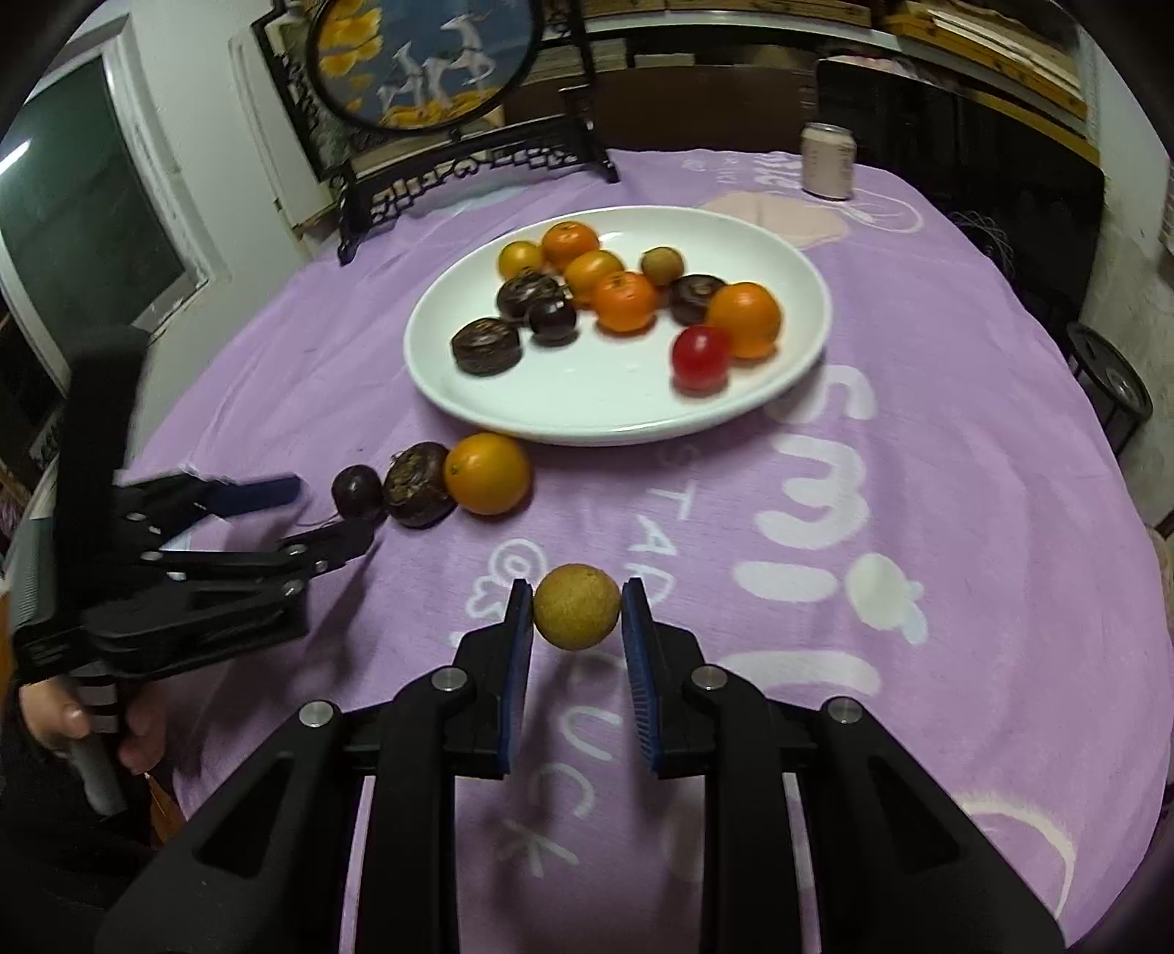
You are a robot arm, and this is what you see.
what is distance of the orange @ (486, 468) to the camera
18.1 cm
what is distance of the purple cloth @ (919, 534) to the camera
15.2 cm
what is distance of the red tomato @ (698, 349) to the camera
20.1 cm
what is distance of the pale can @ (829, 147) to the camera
33.9 cm
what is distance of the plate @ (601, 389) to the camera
23.3 cm
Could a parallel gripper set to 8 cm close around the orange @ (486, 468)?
Yep
